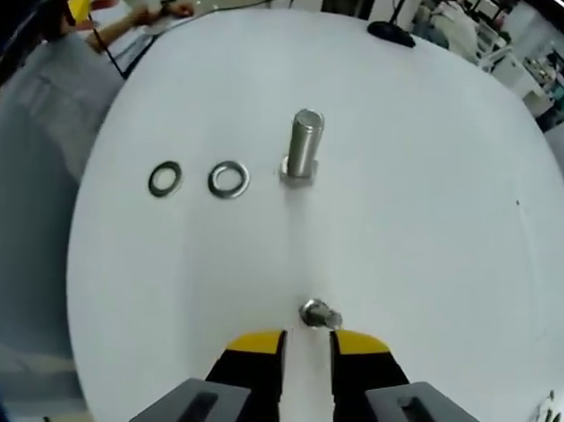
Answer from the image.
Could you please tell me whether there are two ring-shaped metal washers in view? Yes, two metal washers lie side by side.
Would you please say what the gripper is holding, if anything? Nothing clearly held; a small bolt is just ahead of its open jaws.
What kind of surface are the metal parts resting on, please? They are resting on a smooth white tabletop.
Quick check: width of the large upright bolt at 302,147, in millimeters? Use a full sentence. The large upright bolt at 302,147 is approximately 18 millimetres in width.
